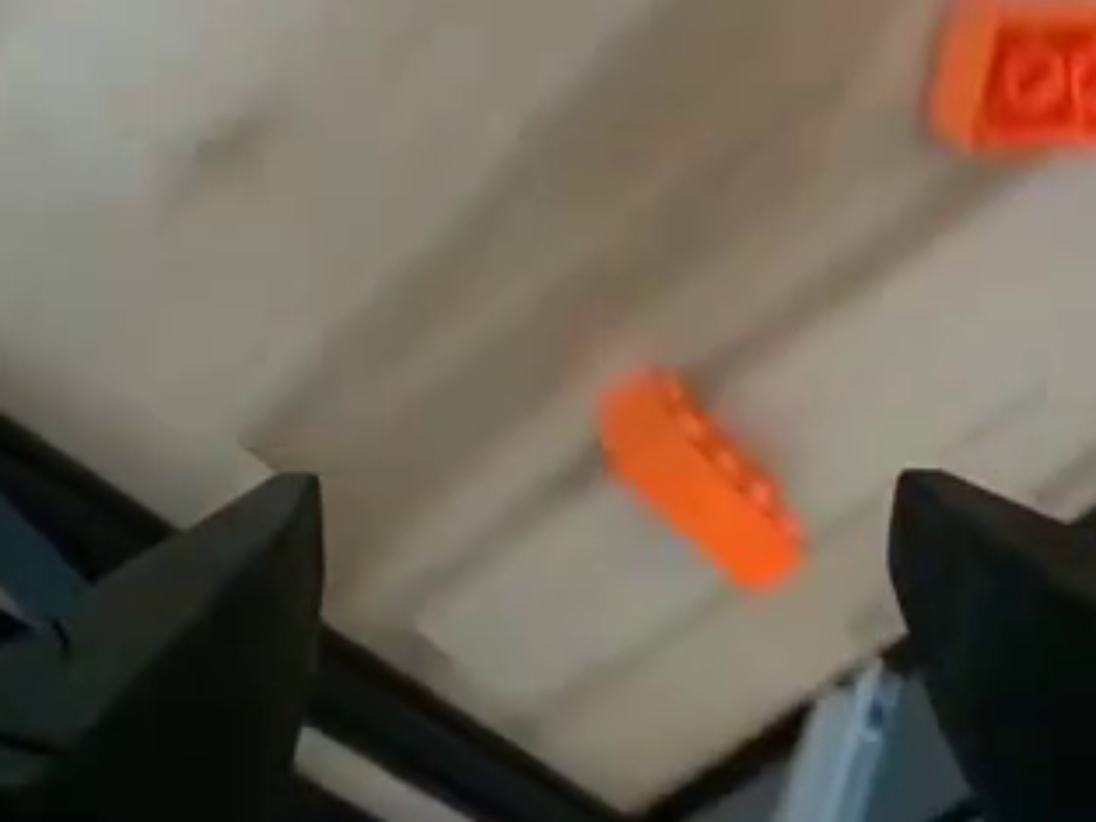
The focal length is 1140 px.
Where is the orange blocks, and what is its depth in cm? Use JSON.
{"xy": [702, 473], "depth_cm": 29.9}
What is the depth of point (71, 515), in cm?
28.8
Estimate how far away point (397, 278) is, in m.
0.28
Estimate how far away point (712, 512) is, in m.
0.31
